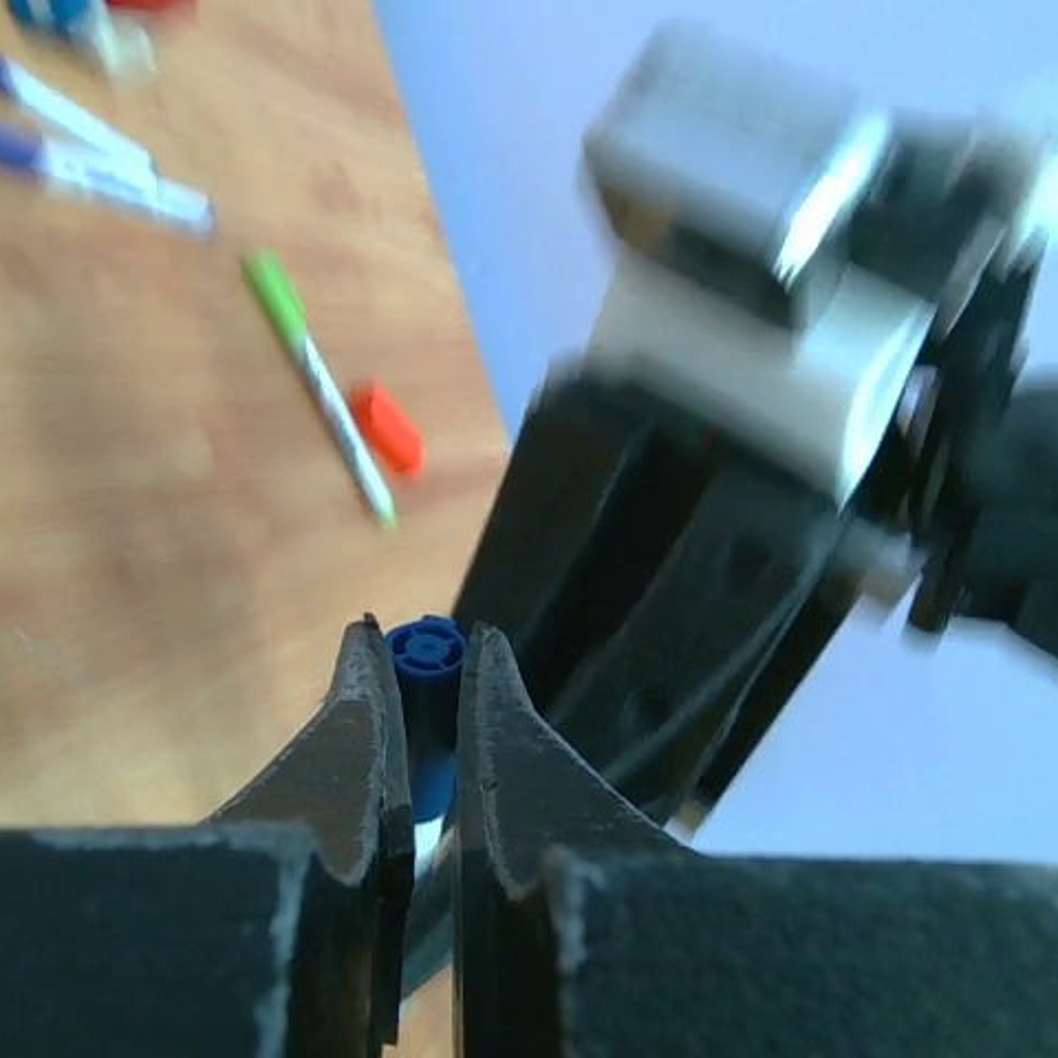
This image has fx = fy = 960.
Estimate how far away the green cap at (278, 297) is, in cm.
42.7
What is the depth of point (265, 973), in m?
0.032
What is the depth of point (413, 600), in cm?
49.6
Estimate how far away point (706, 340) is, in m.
0.171
